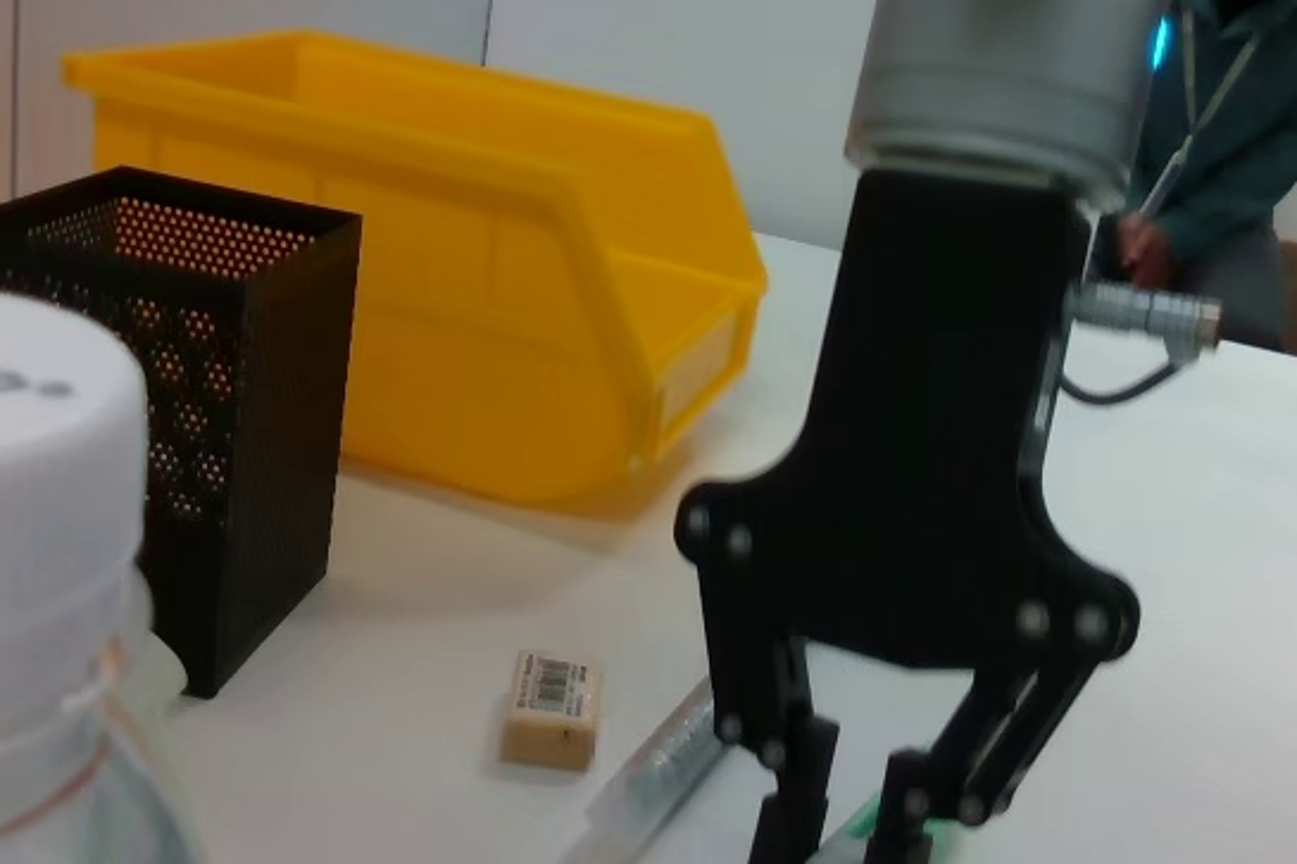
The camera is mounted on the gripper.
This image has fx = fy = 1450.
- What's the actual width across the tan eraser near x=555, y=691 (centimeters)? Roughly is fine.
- Best guess: 2 cm.
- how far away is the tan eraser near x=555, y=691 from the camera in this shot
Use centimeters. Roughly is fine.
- Somewhere near 36 cm.
